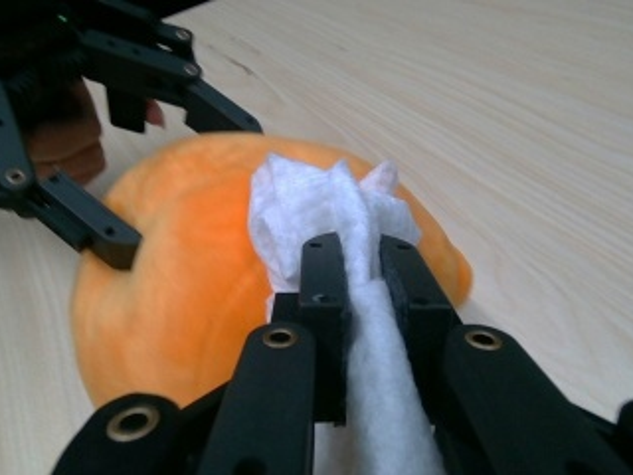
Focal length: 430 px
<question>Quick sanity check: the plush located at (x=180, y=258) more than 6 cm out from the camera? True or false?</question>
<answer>true</answer>
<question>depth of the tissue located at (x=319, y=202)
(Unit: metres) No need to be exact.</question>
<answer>The tissue located at (x=319, y=202) sits about 0.11 m away.</answer>
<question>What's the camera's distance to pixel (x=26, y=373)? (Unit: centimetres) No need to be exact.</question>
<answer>I'd estimate 20 cm.</answer>
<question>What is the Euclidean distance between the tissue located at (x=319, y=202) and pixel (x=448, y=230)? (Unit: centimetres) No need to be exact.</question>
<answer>The distance is about 14 cm.</answer>
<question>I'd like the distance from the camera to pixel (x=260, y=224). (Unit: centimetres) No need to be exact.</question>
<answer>That's 11 cm.</answer>
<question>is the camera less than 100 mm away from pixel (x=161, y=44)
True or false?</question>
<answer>false</answer>
